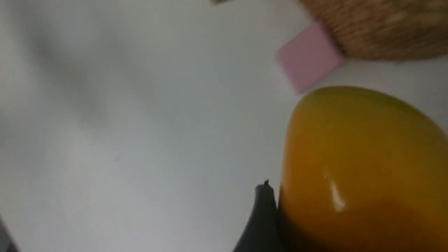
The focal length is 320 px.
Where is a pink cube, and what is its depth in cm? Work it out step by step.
Location: (310, 57)
Endpoints: (295, 37), (323, 76)
Apparent size = sqrt((323 - 295)^2 + (76 - 37)^2) = 48 px
Real size: about 3.6 cm
Distance = focal length * real size / apparent size = 320 * 3.6 / 48 = 24.0 cm
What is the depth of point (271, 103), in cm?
28.0
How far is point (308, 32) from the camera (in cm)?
23.5
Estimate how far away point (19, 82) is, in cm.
33.2
